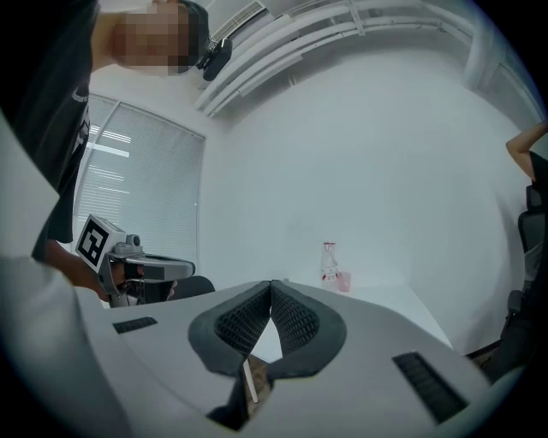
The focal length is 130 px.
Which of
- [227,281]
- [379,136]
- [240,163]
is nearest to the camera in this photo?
[379,136]

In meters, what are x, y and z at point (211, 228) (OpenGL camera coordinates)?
(-0.638, -0.129, -1.272)

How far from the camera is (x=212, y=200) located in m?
1.328

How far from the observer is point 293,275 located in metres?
0.858

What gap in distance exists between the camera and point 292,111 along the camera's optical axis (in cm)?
103.4

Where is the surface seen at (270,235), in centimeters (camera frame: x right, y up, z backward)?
(-2.3, -14.8, -98.1)

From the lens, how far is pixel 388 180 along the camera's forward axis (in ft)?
1.977

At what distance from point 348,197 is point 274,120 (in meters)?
1.059

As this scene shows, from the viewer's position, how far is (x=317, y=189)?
2.767ft

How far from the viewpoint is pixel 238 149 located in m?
1.378

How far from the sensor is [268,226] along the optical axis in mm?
1001

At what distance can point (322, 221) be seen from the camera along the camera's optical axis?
0.805 metres

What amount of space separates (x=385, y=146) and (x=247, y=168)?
3.813 ft

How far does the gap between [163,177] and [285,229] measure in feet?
4.097

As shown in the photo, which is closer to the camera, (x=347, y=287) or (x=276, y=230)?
(x=347, y=287)

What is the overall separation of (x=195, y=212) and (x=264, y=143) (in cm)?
99.3

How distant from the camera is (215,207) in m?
1.295

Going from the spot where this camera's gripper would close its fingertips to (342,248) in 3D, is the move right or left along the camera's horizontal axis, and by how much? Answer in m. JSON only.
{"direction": "right", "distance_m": 0.430}

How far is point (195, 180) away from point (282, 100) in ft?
4.232

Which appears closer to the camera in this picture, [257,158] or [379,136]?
[379,136]

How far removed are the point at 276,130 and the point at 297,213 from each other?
836 millimetres

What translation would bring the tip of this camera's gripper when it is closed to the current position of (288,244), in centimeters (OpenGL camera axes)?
(11.9, -14.5, -79.6)

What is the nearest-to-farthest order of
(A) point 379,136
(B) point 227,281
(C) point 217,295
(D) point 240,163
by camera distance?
1. (C) point 217,295
2. (A) point 379,136
3. (B) point 227,281
4. (D) point 240,163

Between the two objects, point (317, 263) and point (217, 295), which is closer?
point (217, 295)

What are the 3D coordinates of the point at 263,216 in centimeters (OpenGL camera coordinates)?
(-8.0, -0.3, -103.7)

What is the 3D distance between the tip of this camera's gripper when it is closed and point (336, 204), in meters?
0.787

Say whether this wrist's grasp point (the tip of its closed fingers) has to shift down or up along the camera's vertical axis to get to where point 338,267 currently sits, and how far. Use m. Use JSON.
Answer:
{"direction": "down", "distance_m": 0.257}
